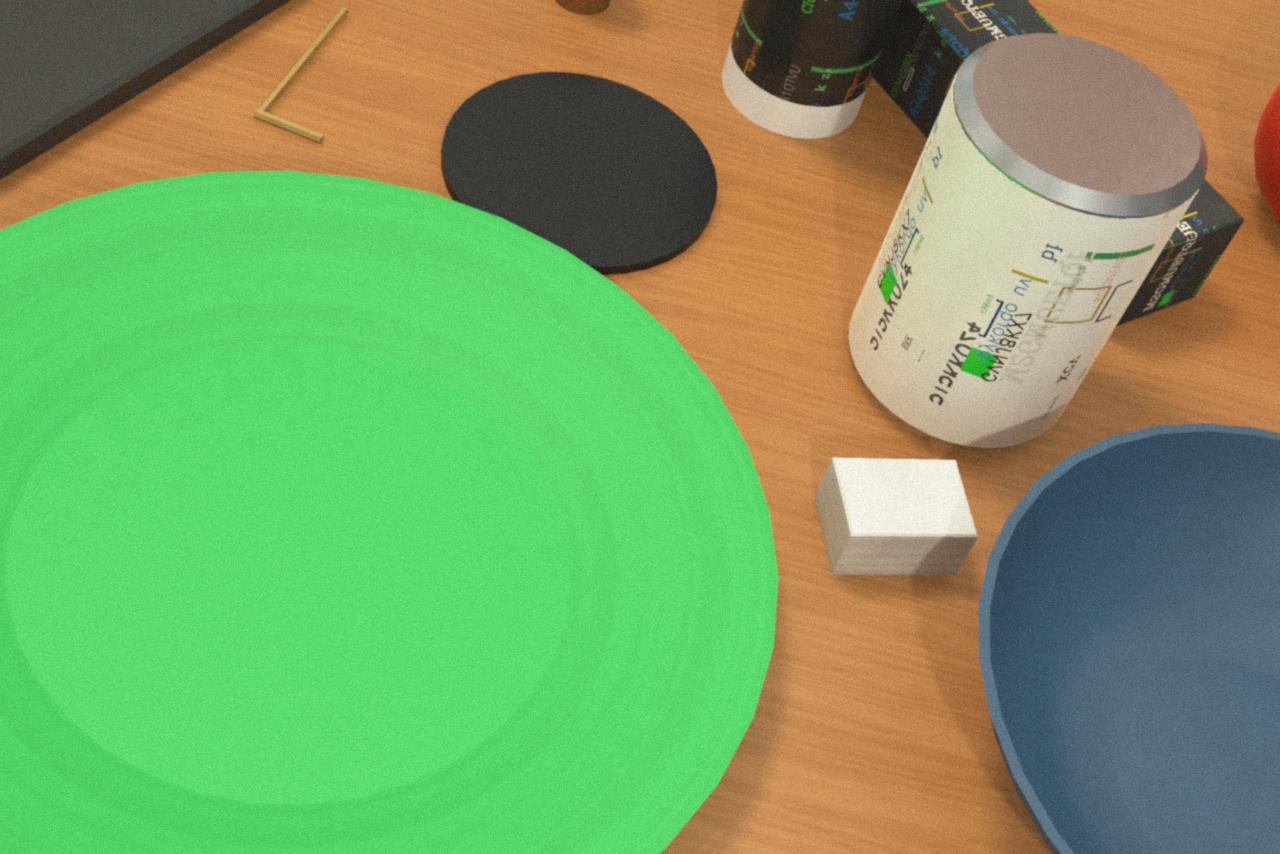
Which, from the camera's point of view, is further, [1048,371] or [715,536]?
[1048,371]

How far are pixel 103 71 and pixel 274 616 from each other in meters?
0.207

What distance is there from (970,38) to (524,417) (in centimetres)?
22.6

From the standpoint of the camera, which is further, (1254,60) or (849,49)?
(1254,60)

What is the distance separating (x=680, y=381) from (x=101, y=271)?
170 mm

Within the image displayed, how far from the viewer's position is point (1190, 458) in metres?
0.500

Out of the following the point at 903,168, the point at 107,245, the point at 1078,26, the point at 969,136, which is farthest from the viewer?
the point at 1078,26

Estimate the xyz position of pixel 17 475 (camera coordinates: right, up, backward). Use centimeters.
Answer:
(-16.6, -1.3, -45.8)

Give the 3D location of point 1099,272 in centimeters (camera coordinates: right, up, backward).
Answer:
(12.7, 4.3, -47.4)

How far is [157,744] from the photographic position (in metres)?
0.419

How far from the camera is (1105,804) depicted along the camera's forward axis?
46.1 centimetres

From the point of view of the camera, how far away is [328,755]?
426 millimetres

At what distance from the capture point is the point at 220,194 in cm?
51.6

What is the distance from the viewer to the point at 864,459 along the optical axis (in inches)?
19.65

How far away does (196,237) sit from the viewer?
1.671ft

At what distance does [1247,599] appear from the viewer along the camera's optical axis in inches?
20.04

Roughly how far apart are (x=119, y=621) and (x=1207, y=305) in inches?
15.02
